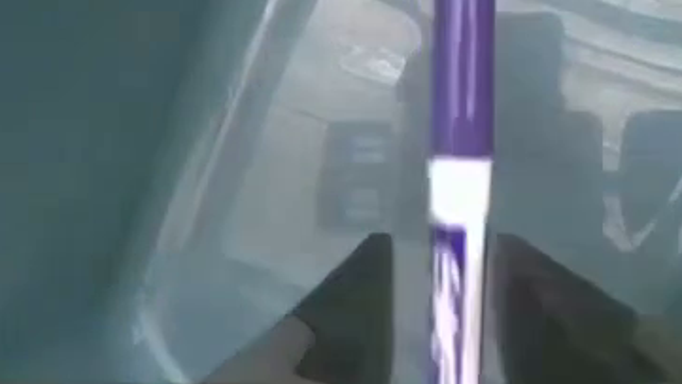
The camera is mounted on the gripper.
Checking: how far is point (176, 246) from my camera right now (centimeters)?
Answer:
I'd estimate 15.7 centimeters.
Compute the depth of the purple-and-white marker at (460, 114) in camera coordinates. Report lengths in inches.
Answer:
The purple-and-white marker at (460, 114) sits about 3.6 inches away.
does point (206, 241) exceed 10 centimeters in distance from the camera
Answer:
Yes.
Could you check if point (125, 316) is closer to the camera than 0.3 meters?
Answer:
Yes.
